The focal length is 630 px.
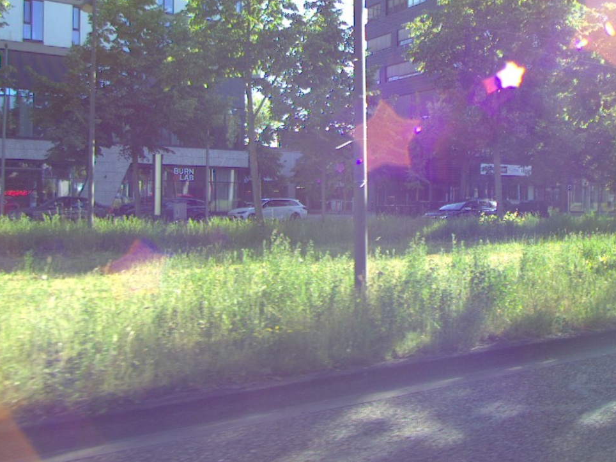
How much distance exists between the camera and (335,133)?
1233 inches

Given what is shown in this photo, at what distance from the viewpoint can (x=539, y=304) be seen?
6475 millimetres

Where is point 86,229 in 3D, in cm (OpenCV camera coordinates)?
(-490, -4, 1379)

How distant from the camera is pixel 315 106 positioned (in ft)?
100

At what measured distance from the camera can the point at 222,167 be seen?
45.3 m

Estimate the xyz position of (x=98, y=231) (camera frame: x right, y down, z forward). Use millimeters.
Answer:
(-4711, 9, 14060)

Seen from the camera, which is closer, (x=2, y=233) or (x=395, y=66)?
(x=2, y=233)

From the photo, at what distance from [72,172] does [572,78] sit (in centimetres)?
2944

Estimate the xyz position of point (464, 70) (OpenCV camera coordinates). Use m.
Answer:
(5.55, -5.48, 22.11)

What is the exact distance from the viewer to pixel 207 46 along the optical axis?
1729 centimetres

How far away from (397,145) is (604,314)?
4963cm

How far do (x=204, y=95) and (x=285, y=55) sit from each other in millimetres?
10203

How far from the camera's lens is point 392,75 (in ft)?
205

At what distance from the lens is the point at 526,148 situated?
1674 inches

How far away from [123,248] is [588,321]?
9.67 m

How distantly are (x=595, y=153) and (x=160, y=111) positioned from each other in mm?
29694

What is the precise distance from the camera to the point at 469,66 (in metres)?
21.8

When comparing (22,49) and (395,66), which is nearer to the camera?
(22,49)

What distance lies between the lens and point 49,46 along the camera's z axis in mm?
37994

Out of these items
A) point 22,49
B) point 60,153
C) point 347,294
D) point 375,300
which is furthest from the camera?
point 22,49

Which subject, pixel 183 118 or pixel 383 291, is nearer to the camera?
pixel 383 291

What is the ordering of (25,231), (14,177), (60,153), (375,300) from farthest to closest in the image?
(14,177) > (60,153) > (25,231) > (375,300)

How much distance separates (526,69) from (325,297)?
19725 millimetres
